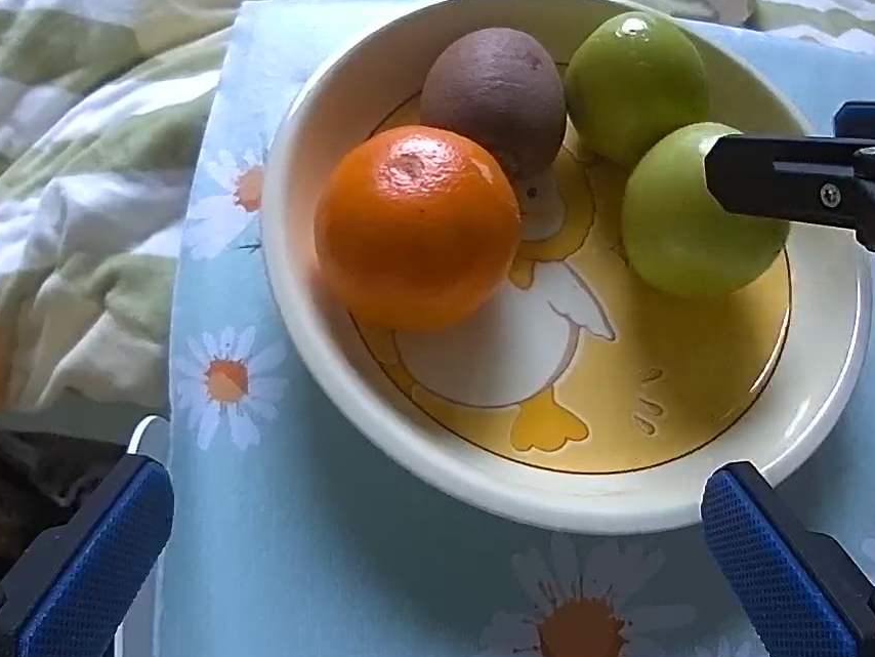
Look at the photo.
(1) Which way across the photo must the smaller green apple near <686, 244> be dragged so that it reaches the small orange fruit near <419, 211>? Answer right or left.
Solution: Left.
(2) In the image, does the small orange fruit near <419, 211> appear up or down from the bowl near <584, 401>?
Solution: Up.
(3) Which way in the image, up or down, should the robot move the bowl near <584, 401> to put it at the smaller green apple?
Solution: Up.
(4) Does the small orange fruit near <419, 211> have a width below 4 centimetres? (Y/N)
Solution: N.
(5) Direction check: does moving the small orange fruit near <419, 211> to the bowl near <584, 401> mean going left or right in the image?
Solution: Right.
